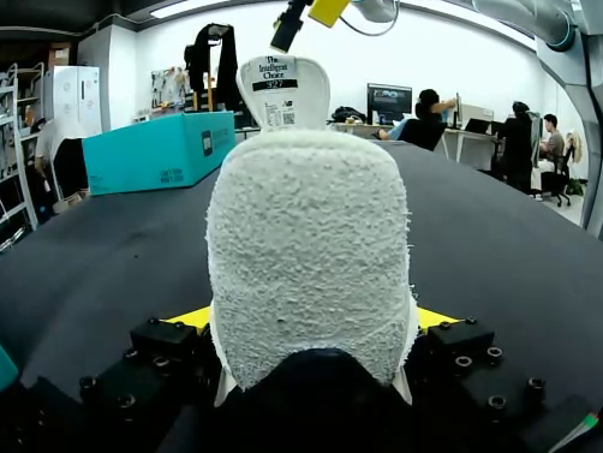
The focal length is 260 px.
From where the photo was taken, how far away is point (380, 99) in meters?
2.735

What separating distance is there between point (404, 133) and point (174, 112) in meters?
2.841

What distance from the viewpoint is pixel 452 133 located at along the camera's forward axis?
103.31 inches

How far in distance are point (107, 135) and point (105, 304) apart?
1.390ft

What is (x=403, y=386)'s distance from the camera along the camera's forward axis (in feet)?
0.212

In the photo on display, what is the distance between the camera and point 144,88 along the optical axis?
2721 mm

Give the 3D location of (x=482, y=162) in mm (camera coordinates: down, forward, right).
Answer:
(-952, 3129, 2805)

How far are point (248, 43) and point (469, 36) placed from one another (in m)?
3.175

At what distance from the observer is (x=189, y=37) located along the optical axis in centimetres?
246.9

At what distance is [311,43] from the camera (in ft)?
8.357

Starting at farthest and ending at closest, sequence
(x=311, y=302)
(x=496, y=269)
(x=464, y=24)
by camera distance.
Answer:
(x=464, y=24) → (x=496, y=269) → (x=311, y=302)

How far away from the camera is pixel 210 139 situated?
0.542 meters

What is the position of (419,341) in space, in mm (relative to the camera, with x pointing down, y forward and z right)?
(39, 72, 39)

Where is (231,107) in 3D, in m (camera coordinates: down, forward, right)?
(-1.136, 2.199, -0.693)

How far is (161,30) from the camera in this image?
7.787ft

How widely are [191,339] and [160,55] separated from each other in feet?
12.991

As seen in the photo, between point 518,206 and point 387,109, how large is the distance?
2.924m

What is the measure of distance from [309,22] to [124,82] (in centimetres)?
262.2

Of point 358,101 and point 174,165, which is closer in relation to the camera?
point 174,165

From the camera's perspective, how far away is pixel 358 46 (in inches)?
100.00

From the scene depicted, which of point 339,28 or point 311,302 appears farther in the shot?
point 339,28

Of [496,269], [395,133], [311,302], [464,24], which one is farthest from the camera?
[464,24]

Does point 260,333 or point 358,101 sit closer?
point 260,333
